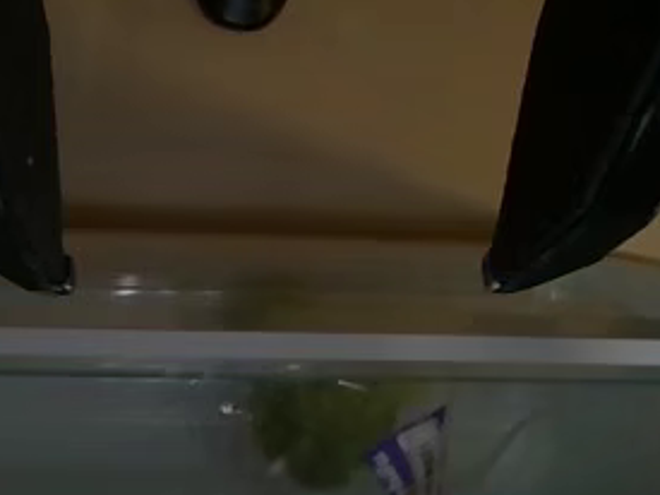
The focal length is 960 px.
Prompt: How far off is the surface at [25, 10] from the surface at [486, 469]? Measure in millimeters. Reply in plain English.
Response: Straight line: 508 mm.

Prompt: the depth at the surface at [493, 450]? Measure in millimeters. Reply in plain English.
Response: 552 mm or so.

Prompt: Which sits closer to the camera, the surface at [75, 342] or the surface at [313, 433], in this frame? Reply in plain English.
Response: The closer one is the surface at [75, 342].

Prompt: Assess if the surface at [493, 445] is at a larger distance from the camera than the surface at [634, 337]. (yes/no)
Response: Yes.

